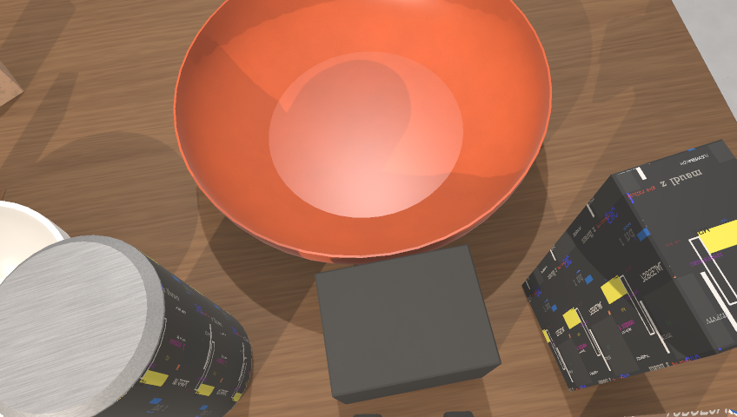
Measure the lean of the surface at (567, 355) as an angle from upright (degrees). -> 0
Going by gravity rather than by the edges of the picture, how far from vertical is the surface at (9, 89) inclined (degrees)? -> 0
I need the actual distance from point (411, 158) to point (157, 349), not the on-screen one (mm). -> 199
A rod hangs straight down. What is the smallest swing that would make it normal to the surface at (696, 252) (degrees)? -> 0
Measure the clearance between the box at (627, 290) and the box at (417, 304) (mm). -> 35
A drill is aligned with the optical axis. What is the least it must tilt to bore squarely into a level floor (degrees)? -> 24
